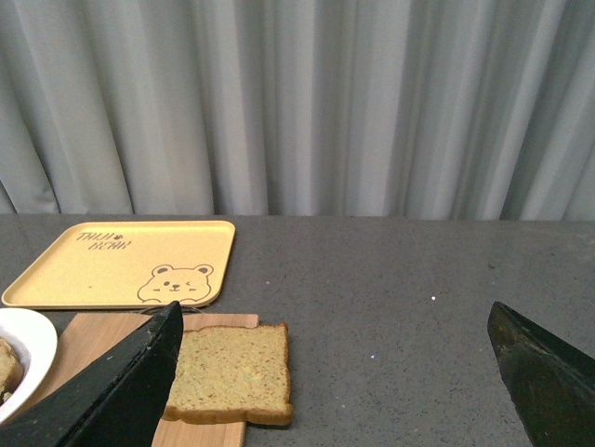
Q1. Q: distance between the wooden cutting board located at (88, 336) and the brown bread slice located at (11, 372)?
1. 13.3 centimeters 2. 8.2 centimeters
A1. 2. 8.2 centimeters

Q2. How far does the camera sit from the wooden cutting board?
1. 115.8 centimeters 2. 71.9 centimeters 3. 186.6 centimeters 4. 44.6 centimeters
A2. 4. 44.6 centimeters

